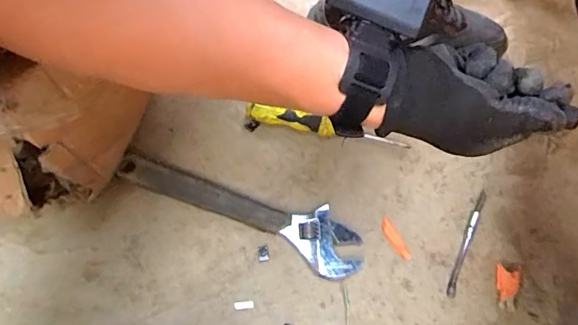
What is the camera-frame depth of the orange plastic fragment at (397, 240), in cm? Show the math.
Edge pixels: (382, 217), (407, 259)
Real size across the view ≈ 5.5 cm
Size in the image = √((407 - 382)² + (259 - 217)²) = 49 px
Focal length ≈ 420 px
Depth = focal length × real size / size in the image = 420 × 5.5 / 49 = 47.1 cm
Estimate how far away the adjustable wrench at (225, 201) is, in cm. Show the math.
Edge pixels: (128, 153), (360, 269)
Real size across the view ≈ 29.3 cm
Size in the image = √((360 - 128)² + (269 - 153)²) = 259 px
Depth = focal length × real size / size in the image = 420 × 29.3 / 259 = 47.5 cm
